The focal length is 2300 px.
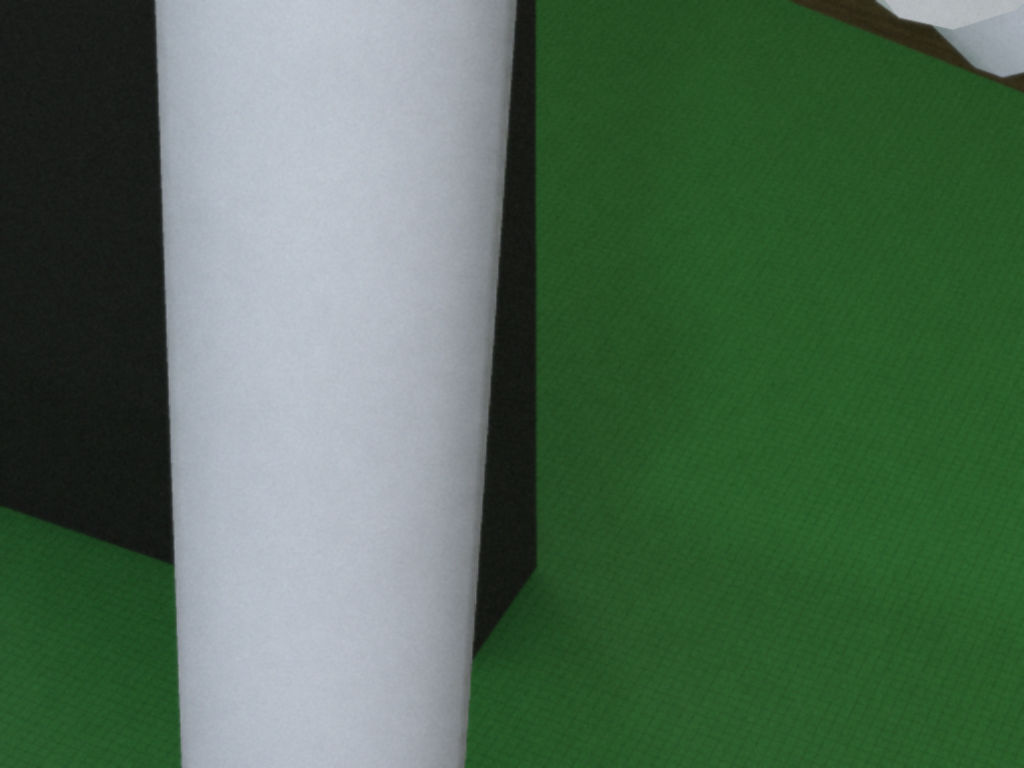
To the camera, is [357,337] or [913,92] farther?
[913,92]

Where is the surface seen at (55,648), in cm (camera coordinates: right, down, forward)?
(-45.9, 26.6, 231.6)

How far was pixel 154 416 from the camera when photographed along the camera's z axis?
2.280 meters

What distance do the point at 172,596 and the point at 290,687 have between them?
1.946 m

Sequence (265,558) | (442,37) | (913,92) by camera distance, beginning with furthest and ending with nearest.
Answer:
(913,92) → (265,558) → (442,37)

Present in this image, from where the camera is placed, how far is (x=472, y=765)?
7.179ft

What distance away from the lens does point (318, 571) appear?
0.441 meters

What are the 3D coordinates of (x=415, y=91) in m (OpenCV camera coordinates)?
(-0.016, -0.049, 0.384)

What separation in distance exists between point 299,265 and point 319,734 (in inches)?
4.48

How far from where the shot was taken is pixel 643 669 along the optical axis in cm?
228.6

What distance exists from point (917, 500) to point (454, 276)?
212.1 cm

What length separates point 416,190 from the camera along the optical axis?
396 millimetres

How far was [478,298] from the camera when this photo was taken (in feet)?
1.391

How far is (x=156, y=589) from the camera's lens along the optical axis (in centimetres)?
238.2

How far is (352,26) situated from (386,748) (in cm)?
16.7

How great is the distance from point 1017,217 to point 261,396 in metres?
2.585

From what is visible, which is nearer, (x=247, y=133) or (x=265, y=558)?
(x=247, y=133)

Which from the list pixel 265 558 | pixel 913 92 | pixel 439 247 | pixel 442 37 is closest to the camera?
pixel 442 37

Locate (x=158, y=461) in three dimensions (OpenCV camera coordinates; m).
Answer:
(-0.356, 0.078, 2.318)

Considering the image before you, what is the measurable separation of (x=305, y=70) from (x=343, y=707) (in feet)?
0.474

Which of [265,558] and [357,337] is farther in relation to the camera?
[265,558]

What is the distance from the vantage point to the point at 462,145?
39.8 centimetres

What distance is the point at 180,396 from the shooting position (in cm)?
43.6
